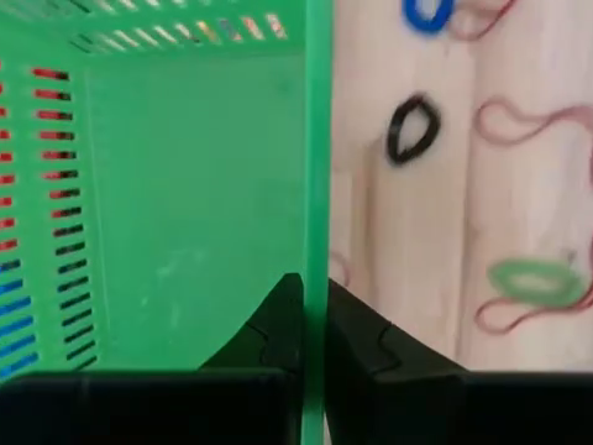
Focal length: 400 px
Q1. How far apart, point to point, are pixel [436, 146] and pixel [152, 174]? Use mm. Leave out the unit.
A1. 241

Q2. Looking at this photo, would you say pixel [152, 174] is nearer to the camera than pixel [483, 356]?
A2. yes

Q3. in the picture how much farther away pixel [436, 146] is than pixel [61, 241]
Use mm. Leave out the unit.
A3. 165

